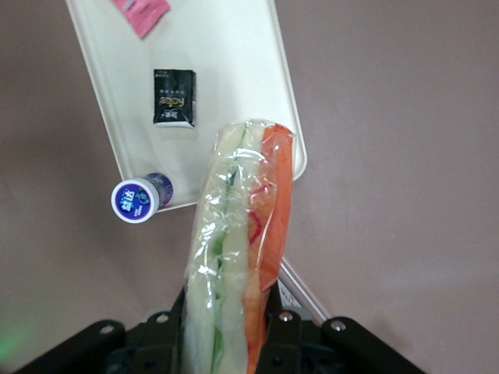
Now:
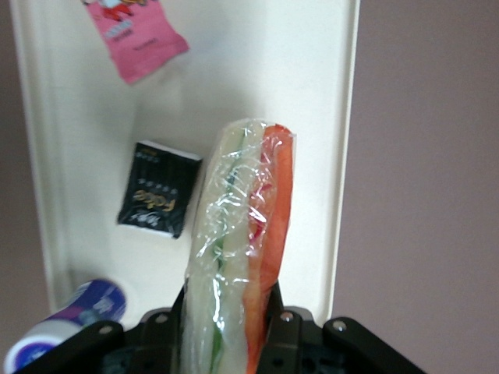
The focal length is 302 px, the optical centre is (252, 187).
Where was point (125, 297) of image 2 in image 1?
[171, 182]
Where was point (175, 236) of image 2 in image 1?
[189, 122]
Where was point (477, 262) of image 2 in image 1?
[403, 97]
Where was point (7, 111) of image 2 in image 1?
[77, 78]
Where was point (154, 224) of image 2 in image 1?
[176, 116]
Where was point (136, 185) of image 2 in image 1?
[159, 94]
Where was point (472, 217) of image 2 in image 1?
[387, 65]
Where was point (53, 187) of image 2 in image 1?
[112, 119]
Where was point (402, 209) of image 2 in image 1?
[336, 73]
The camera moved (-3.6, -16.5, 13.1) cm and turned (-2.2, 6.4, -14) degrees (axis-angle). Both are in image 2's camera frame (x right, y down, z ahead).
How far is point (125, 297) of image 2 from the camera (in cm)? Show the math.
Match in image 1: (171, 182)
Lens distortion: small
Without the rotation = (171, 182) rotated by (2.2, -6.4, 14) degrees = (139, 146)
Shift in y = 146 - 297 = -151 px
Pixels from centre = 146 - 187 = -41 px
Depth = (focal length * move down - pixels from centre * move ahead) / shift = (302 * (-16.5) - (-41) * 13.1) / (-151) = (-4983 - (-537.1)) / (-151) = -4445.9 / (-151) = 29.4 cm
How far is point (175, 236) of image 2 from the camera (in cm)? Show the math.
Match in image 1: (189, 122)
Lens distortion: small
Without the rotation = (189, 122) rotated by (2.2, -6.4, 14) degrees = (172, 90)
Shift in y = 90 - 236 = -146 px
Pixels from centre = 90 - 187 = -97 px
Depth = (focal length * move down - pixels from centre * move ahead) / shift = (302 * (-16.5) - (-97) * 13.1) / (-146) = (-4983 - (-1270.7)) / (-146) = -3712.3 / (-146) = 25.4 cm
